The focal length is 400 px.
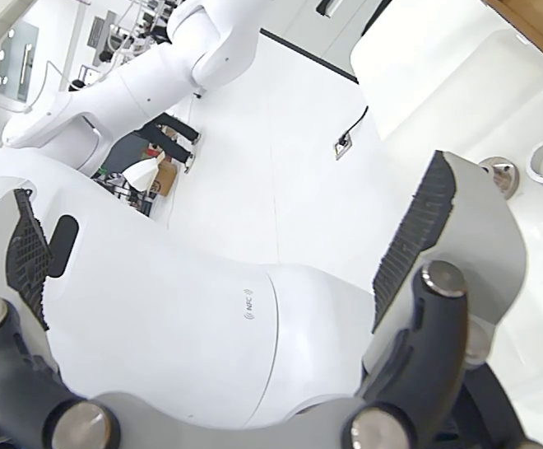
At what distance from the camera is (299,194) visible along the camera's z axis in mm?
2544

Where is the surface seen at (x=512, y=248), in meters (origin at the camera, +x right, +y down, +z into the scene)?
(0.047, 0.005, 0.082)

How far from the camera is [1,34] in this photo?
4293mm

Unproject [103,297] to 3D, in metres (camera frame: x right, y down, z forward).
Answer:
(-0.174, 0.074, 0.396)

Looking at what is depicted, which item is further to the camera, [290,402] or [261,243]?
[261,243]

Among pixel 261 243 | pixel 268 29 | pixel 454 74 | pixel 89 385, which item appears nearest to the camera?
pixel 89 385

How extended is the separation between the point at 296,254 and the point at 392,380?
7.650 ft

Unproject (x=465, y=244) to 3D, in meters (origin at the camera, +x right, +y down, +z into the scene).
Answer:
(0.038, 0.004, 0.082)

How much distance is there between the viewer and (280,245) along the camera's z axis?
261.5 cm

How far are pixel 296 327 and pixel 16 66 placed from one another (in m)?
6.101

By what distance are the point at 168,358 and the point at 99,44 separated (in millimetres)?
5565

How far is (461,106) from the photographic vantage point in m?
0.528

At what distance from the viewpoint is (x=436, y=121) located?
1.846ft

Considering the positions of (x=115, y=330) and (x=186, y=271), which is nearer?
(x=115, y=330)

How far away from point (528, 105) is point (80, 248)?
0.514m

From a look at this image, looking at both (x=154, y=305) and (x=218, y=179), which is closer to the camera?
(x=154, y=305)

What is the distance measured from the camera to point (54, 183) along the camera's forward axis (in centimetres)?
40.9

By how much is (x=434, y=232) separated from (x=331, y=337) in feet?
1.436

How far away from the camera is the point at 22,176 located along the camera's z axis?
38.6cm

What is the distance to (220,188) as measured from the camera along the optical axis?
12.519ft

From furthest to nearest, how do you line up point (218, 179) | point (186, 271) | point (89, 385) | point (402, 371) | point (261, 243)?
point (218, 179) → point (261, 243) → point (186, 271) → point (89, 385) → point (402, 371)

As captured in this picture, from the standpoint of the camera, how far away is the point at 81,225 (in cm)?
40.8

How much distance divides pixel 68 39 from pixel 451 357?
6.002 meters
